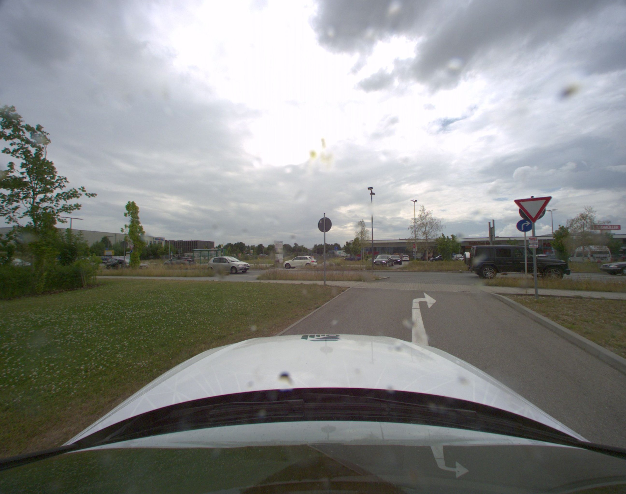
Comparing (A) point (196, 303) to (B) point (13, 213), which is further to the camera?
(B) point (13, 213)

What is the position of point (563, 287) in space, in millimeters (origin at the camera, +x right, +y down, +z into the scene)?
(9668, 1621, 9189)

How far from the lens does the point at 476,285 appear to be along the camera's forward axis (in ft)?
33.2

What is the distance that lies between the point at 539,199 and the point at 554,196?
0.33 meters

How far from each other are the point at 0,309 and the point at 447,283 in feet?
50.0

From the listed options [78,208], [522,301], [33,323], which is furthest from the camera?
[78,208]

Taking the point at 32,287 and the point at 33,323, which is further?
the point at 32,287

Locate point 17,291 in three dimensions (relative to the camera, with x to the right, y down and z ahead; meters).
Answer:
(-9.76, 1.46, 7.62)

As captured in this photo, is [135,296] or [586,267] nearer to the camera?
[135,296]

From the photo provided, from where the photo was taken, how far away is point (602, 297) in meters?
6.63

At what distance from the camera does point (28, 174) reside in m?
8.87

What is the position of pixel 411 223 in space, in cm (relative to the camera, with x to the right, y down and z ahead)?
(1348, -311, 3357)

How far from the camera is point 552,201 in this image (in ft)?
21.7

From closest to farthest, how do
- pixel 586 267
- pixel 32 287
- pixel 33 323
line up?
pixel 33 323, pixel 32 287, pixel 586 267

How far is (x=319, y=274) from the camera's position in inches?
540

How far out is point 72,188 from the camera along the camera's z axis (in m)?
9.42

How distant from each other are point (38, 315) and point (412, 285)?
37.8 ft

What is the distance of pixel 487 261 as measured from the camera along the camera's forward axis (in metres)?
13.8

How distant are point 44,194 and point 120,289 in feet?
16.5

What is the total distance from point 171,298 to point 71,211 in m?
7.58

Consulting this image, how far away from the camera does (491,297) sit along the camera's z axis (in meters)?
7.05

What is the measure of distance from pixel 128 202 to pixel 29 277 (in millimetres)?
13845

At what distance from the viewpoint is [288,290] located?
8677 mm
